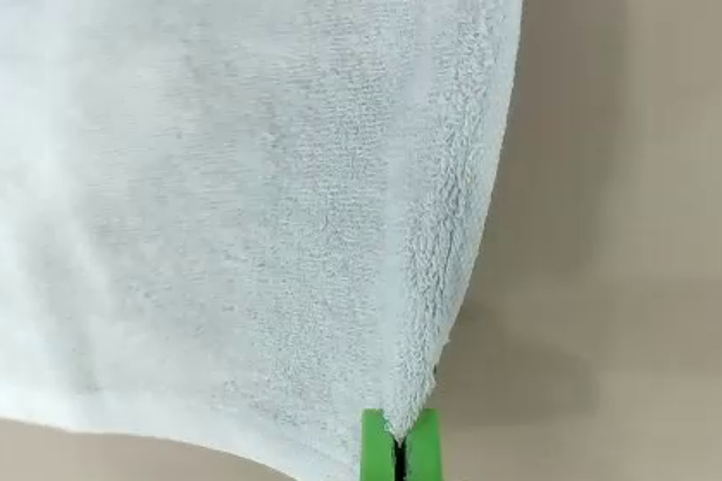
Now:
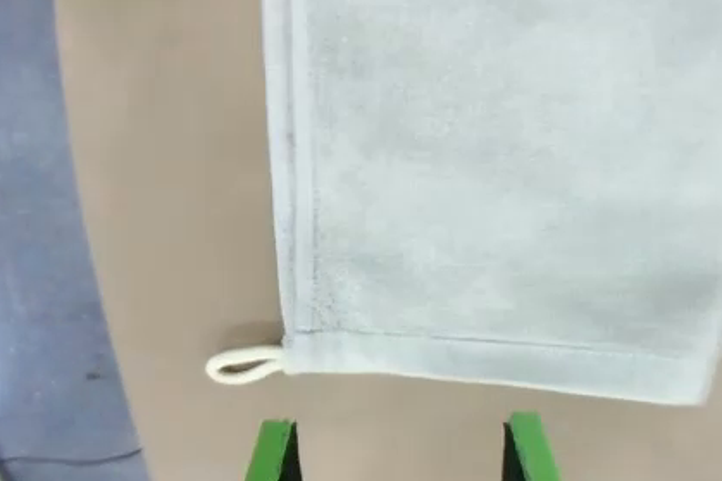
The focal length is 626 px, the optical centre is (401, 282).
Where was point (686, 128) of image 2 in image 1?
[12, 197]
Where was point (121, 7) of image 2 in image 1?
out of view
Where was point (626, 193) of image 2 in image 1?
out of view
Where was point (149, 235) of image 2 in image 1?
out of view
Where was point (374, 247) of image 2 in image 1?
out of view
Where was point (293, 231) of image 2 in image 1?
out of view
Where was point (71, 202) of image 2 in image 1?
hidden
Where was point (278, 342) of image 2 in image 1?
out of view
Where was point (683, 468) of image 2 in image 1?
out of view
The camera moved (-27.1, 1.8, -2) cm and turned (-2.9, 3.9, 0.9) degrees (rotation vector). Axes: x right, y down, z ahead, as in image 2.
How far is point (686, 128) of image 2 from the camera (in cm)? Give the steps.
Match in image 1: (12, 197)
Lens distortion: too large to triangulate
Depth: about 21.4 cm
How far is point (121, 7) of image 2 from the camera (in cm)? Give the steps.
Match in image 1: out of view, so can't triangulate
Depth: about 21.2 cm
